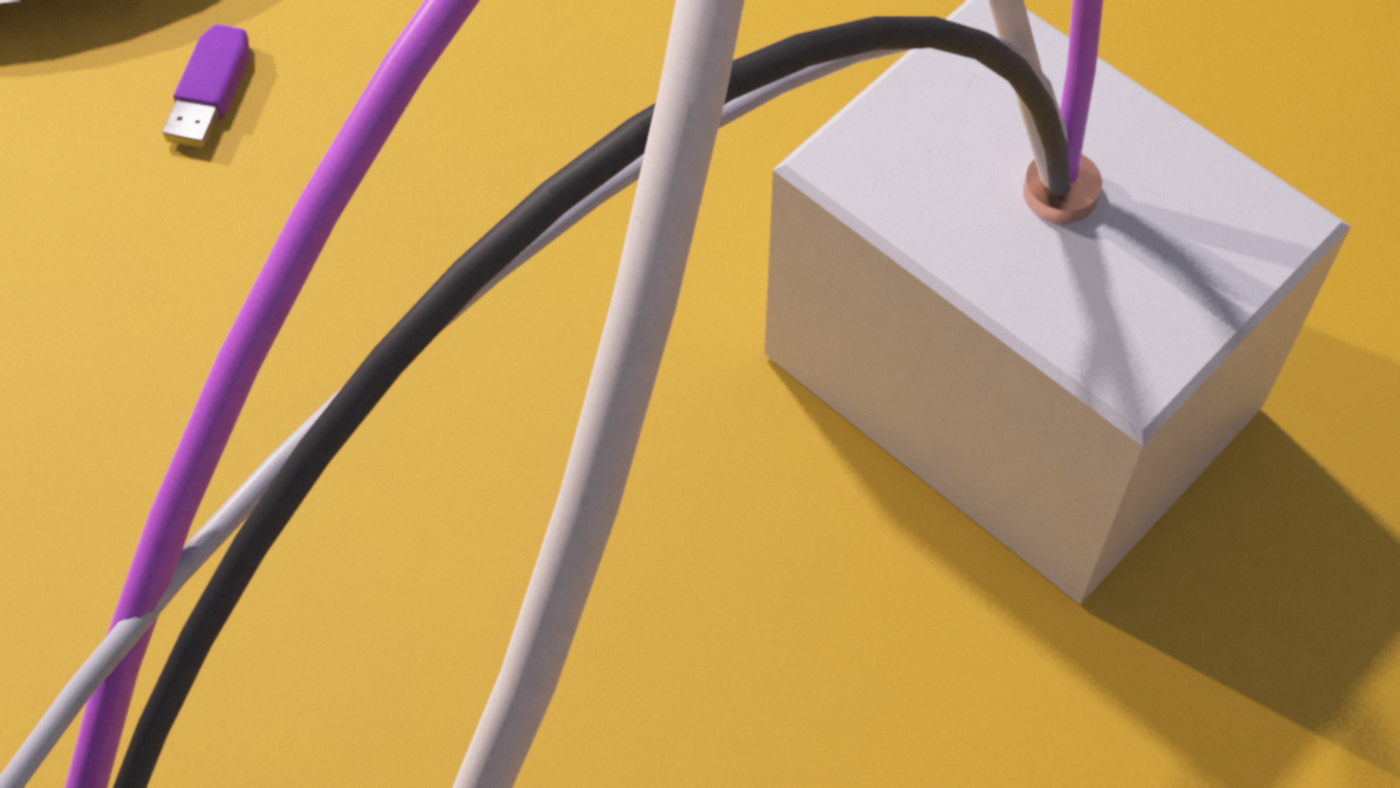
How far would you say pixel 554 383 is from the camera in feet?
1.71

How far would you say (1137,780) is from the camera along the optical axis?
1.529 feet

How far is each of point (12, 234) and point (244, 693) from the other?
157 mm

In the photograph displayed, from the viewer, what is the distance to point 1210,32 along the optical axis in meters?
0.58

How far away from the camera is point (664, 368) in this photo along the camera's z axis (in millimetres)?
524

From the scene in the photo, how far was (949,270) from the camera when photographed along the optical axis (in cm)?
43.6

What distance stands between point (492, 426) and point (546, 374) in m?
0.02

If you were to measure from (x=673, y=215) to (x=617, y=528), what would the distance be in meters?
0.30

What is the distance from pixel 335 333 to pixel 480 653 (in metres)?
0.10

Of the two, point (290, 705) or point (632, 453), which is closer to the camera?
point (632, 453)

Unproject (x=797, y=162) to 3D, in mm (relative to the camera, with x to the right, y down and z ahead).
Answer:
(22, -53, 452)

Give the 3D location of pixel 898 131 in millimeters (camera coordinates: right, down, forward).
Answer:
(46, -61, 456)

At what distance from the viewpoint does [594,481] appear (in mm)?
213

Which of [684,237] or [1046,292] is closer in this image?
[684,237]

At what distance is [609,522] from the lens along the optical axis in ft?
0.71

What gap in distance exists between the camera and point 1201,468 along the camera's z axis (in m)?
0.50

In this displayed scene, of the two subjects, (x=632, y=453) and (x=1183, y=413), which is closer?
(x=632, y=453)
